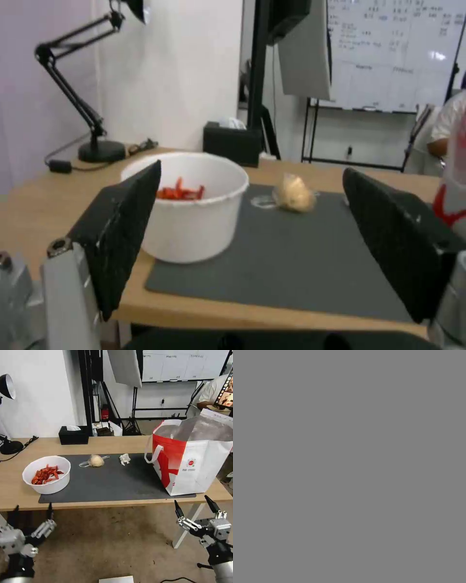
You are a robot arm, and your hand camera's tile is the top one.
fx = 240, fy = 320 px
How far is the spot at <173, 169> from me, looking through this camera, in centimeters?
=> 53 centimeters
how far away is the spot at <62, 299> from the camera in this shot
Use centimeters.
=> 6 centimeters
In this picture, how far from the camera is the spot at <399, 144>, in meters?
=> 3.14 meters
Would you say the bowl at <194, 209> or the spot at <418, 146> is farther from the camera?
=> the spot at <418, 146>
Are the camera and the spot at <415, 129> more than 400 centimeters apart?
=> no
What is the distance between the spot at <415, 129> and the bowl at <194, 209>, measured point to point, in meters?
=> 2.44 meters
